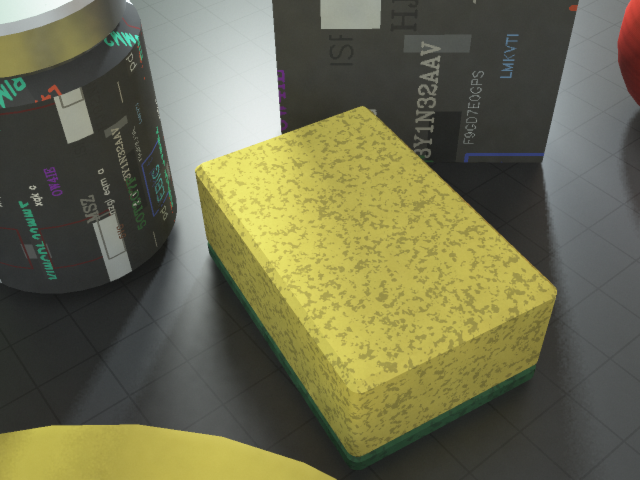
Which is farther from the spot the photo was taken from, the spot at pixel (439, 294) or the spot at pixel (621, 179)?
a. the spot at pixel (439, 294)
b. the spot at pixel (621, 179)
b
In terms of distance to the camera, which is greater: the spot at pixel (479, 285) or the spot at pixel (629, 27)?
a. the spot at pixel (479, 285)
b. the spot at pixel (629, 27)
b
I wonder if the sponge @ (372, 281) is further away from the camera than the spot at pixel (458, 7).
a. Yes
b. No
b
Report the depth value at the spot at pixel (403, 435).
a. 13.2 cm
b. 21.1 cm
b
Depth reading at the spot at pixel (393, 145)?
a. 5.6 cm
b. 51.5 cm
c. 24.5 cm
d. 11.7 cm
c
